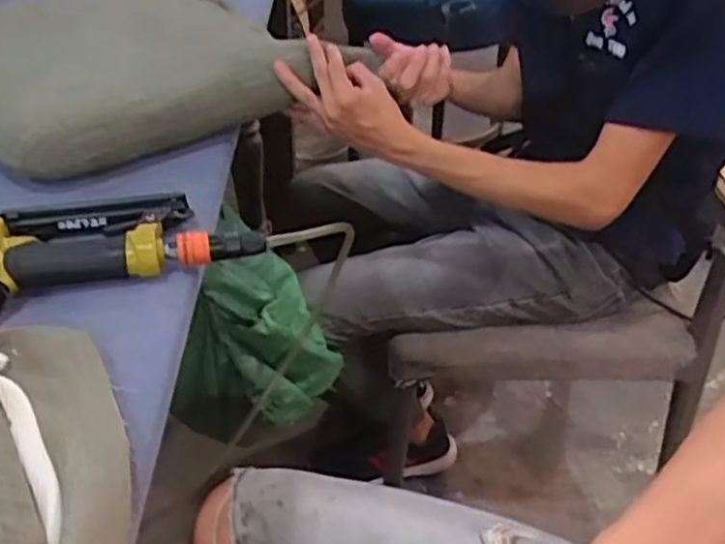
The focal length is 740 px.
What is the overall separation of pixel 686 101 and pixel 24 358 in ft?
2.54

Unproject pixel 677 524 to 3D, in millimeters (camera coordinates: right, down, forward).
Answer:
(172, 138, 409)

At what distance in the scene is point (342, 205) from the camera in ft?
4.65

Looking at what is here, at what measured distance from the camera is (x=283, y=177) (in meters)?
1.28

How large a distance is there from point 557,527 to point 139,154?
0.95m

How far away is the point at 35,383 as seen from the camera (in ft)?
1.67

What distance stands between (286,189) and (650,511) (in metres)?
0.99

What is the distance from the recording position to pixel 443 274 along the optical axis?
100.8 cm

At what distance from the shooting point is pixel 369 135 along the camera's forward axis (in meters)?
0.86

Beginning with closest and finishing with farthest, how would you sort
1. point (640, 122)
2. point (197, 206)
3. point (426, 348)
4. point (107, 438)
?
point (107, 438) → point (197, 206) → point (640, 122) → point (426, 348)

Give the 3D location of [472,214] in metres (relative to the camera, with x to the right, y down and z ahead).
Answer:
(0.161, -0.084, 1.085)

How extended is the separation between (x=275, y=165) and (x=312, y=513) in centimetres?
80.8

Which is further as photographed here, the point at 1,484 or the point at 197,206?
the point at 197,206

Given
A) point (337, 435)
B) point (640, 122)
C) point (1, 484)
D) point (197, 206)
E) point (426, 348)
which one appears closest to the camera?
point (1, 484)

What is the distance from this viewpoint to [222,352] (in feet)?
3.03

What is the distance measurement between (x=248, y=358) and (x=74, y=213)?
0.949 feet

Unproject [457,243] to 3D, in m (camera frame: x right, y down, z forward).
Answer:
(0.135, -0.041, 1.056)

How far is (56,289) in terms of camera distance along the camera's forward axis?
1.990 feet

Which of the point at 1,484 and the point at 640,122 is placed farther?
the point at 640,122

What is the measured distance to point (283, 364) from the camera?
878mm

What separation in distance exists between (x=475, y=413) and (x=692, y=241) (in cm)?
57.2

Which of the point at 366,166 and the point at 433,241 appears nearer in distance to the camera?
the point at 433,241

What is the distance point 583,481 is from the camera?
136.9cm
